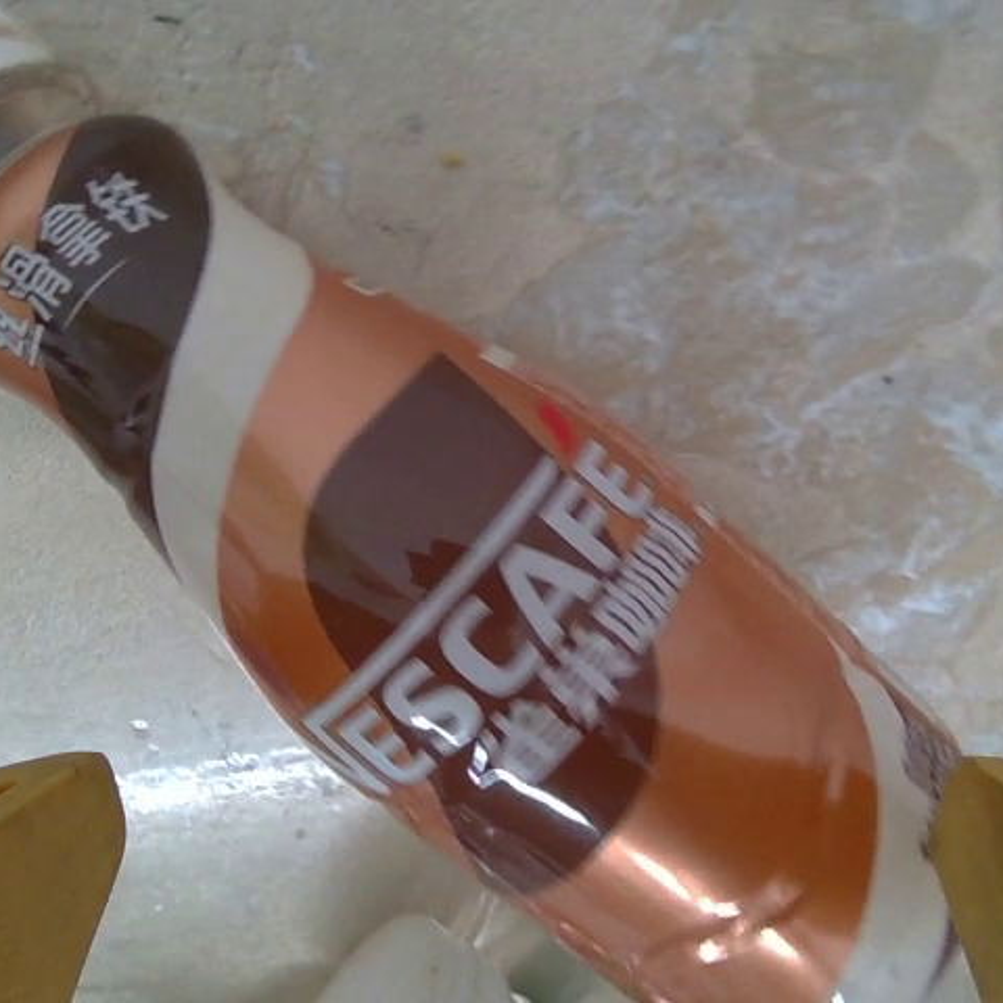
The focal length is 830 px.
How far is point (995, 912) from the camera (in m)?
0.082
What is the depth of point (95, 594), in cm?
13.5
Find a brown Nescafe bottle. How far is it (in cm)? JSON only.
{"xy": [492, 611], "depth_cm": 8.3}
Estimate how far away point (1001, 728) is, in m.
0.164
